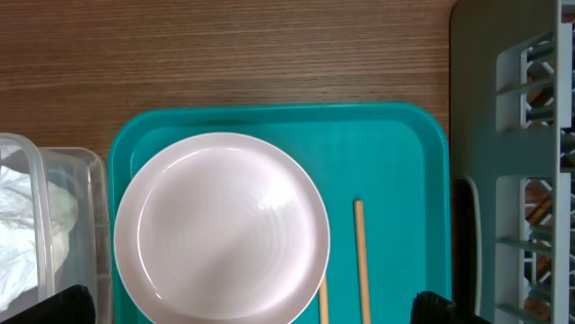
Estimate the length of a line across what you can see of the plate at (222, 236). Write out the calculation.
True span ≈ 18.5 cm
Edge pixels: (114, 240), (329, 240)
Apparent span = 329 - 114 = 215 px
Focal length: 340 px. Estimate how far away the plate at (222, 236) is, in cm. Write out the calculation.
Depth = focal length * true span / apparent span = 340 * 18.5 / 215 = 29.3 cm
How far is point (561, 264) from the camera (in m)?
0.21
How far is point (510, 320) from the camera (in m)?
0.25
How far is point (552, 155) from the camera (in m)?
0.21
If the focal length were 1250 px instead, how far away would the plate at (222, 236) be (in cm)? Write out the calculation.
Depth = focal length * true span / apparent span = 1250 * 18.5 / 215 = 107.6 cm
